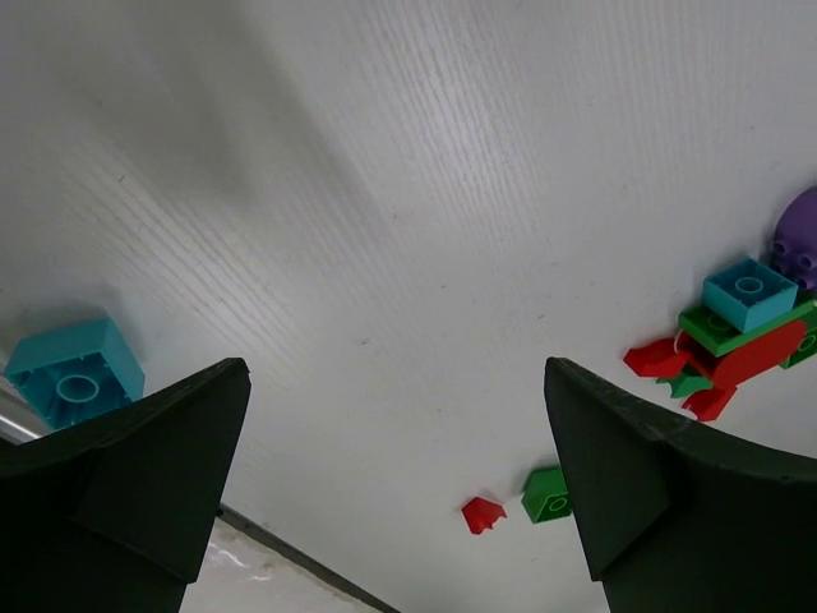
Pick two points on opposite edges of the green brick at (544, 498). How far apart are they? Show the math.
Physical span ≈ 3.8 cm
Edge pixels: (538, 469), (550, 520)
Apparent span = √((550 - 538)² + (520 - 469)²) = 52 px
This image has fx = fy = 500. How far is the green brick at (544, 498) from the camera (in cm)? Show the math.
Distance = focal length · physical span / apparent span = 500 · 3.8 / 52 = 36.5 cm
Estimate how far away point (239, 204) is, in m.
0.180
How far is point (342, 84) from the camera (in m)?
0.168
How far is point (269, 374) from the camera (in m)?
0.229
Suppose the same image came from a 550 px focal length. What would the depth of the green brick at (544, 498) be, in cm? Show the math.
Distance = focal length · physical span / apparent span = 550 · 3.8 / 52 = 40.2 cm
